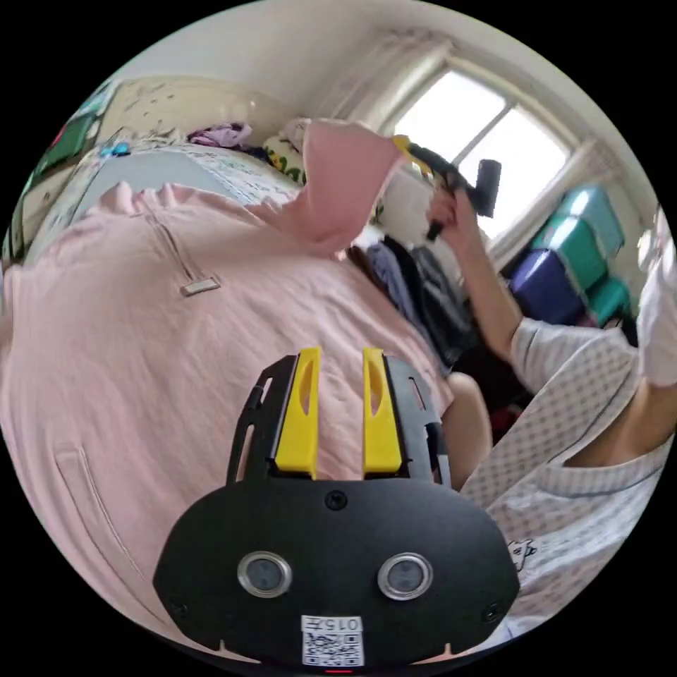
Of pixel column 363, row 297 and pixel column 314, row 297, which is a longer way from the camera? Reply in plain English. Of pixel column 363, row 297 and pixel column 314, row 297, the camera is farther from pixel column 363, row 297.
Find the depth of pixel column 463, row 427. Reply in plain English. In this image, the depth of pixel column 463, row 427 is roughly 407 mm.
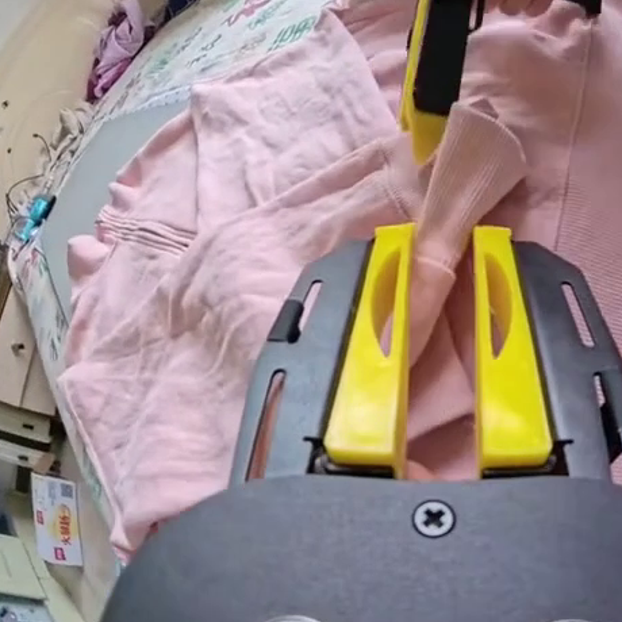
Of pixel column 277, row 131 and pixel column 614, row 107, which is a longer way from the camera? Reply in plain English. Of pixel column 277, row 131 and pixel column 614, row 107, the camera is farther from pixel column 277, row 131.
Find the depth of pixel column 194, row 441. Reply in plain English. In this image, the depth of pixel column 194, row 441 is roughly 324 mm.
